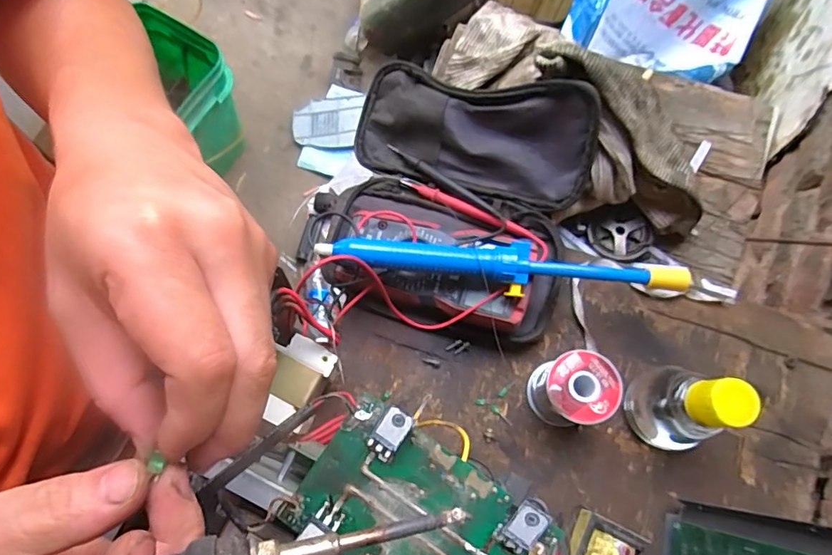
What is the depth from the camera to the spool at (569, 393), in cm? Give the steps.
Edge pixels: (525, 388), (623, 388)
Actual span parallel to the image plane: about 9.1 cm
Span in the image = 623 - 525 = 98 px
Focal length: about 510 px
Depth = focal length * actual span / span in the image = 510 * 9.1 / 98 = 47.4 cm
